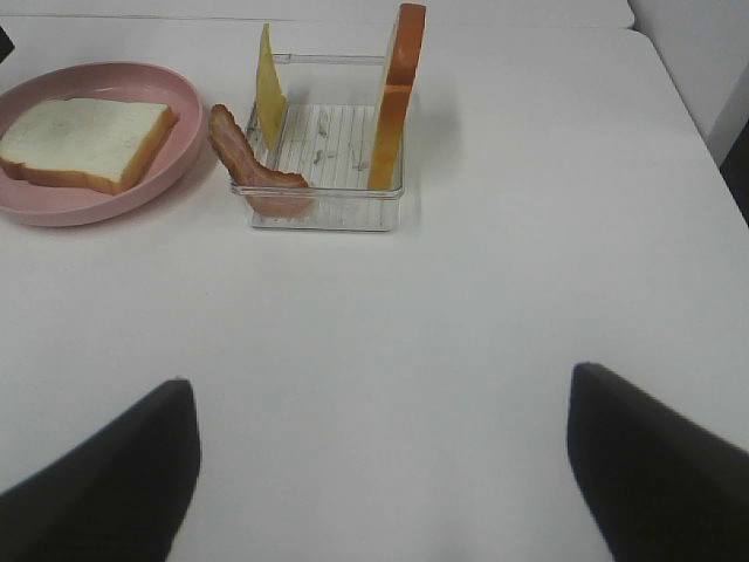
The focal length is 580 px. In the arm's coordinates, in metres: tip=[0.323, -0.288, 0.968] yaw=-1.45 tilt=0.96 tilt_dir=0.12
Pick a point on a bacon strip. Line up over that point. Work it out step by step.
Bacon strip: pixel (229, 143)
Spot straight below the gripper: below the picture
Offset right in the picture ≈ -0.100 m
Offset up in the picture ≈ 0.276 m
Picture right, in the arm's axes = (cos(yaw), sin(yaw)) = (cos(-1.45), sin(-1.45)) = (0.121, -0.993)
Picture up, in the arm's axes = (-sin(yaw), cos(yaw)) = (0.993, 0.121)
Move = offset right × picture right + offset up × picture up = -0.100 × (0.121, -0.993) + 0.276 × (0.993, 0.121) = (0.262, 0.133) m
Goal = tip + move = (0.323, -0.288) + (0.262, 0.133) = (0.585, -0.155) m
Length of the move = √(0.262² + 0.133²) = 0.294 m
Lined up before moving (within 0.02 m)? 0.294 ≥ 0.02, so no
